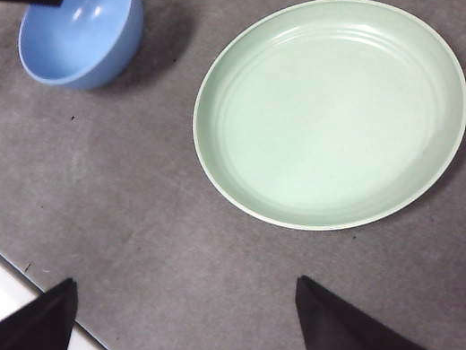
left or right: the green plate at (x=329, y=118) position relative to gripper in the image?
Right.

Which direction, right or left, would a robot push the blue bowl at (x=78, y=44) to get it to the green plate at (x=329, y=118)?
Right.

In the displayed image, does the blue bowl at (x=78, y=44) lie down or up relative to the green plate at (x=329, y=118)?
Up.

